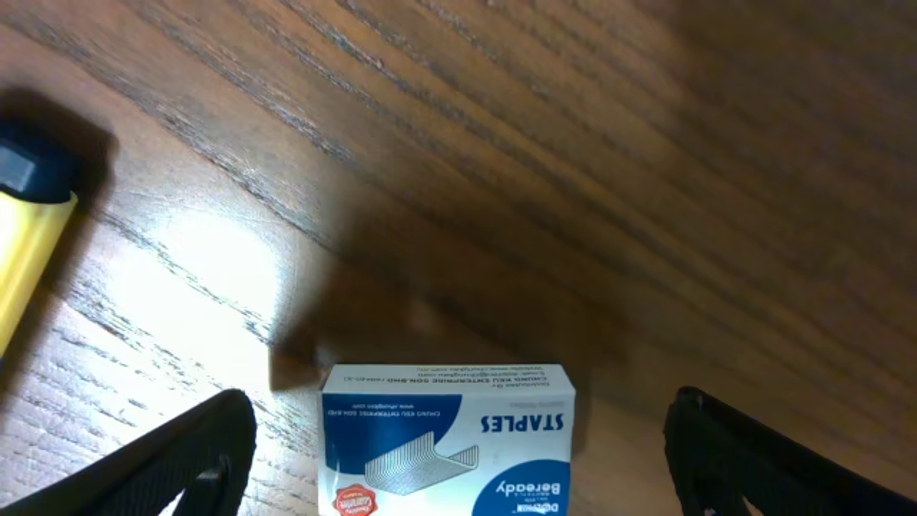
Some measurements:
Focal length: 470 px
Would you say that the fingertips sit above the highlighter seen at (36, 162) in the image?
No.
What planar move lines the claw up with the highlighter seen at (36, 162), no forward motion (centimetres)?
Left 7.3 centimetres, up 5.2 centimetres.
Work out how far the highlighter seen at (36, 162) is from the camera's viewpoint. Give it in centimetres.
8.1 centimetres.
